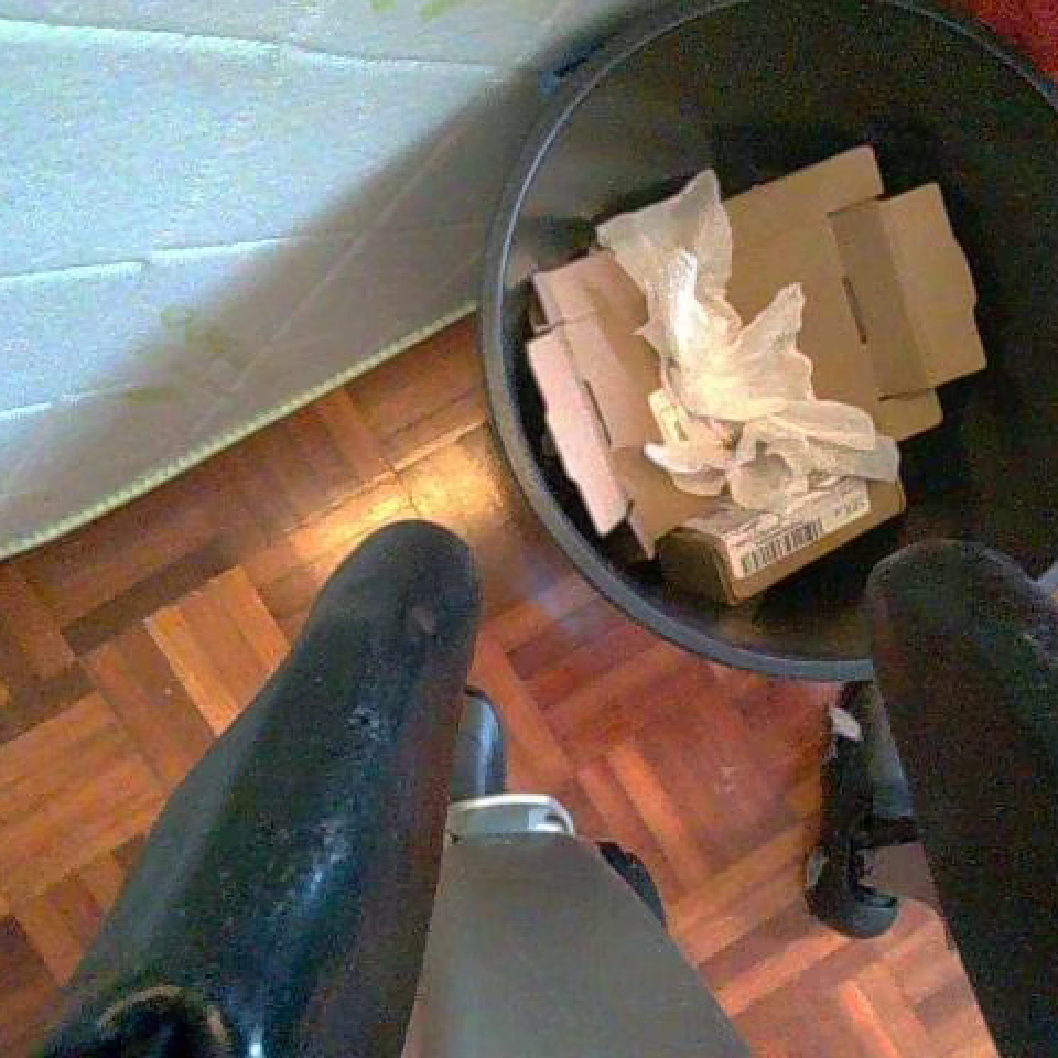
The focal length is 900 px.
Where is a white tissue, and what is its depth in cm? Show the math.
Location: (737, 375)
Edges: (628, 214), (798, 495)
Size in pixels = √((798 − 628)² + (495 − 214)²) = 328 px
Real size ≈ 16.6 cm
Distance = focal length × real size ÷ size in pixels = 900 × 16.6 ÷ 328 = 45.5 cm
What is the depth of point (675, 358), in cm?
45.0
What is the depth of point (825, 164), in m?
0.444
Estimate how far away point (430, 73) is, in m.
0.317
